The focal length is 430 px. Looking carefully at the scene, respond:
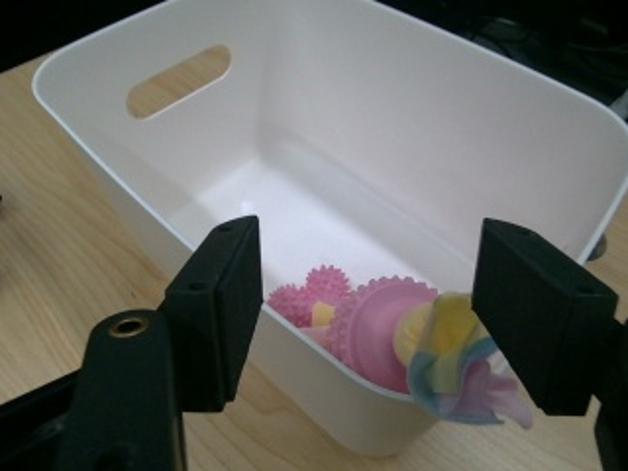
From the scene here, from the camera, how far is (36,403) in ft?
0.21

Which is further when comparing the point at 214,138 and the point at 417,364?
the point at 214,138

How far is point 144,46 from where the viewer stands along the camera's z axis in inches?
10.11

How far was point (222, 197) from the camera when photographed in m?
0.36

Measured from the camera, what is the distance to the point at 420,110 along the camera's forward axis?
0.27 m

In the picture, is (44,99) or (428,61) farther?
(428,61)

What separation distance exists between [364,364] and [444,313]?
0.07 meters

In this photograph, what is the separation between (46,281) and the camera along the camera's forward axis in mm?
318

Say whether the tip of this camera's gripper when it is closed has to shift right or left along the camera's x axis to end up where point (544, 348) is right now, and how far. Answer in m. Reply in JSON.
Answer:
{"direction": "right", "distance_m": 0.027}

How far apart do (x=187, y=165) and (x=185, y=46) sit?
0.09m

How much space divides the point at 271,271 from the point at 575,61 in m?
1.60

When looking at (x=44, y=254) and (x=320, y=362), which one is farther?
(x=44, y=254)

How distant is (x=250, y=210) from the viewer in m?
0.35

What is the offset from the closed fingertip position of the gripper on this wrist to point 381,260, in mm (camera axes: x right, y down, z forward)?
(37, 12, 206)

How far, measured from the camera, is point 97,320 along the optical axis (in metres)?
0.30

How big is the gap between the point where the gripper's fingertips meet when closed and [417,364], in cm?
3.0

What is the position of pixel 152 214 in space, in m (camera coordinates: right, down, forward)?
(-0.061, -0.008, 0.164)

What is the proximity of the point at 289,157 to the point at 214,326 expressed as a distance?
312 mm

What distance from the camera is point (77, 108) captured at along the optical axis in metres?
0.24

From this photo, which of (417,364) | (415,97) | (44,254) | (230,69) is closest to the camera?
(417,364)

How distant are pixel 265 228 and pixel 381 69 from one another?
145 mm

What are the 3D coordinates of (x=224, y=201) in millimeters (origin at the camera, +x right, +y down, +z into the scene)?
(-73, -28, 354)

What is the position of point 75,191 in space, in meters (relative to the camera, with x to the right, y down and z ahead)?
(-0.201, -0.037, 0.368)

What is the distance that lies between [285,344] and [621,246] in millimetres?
299

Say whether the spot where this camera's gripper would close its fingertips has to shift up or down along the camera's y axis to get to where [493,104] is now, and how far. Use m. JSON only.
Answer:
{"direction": "up", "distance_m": 0.079}

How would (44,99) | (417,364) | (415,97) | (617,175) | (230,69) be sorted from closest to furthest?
(417,364) < (617,175) < (44,99) < (415,97) < (230,69)

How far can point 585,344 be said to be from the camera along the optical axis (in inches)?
2.74
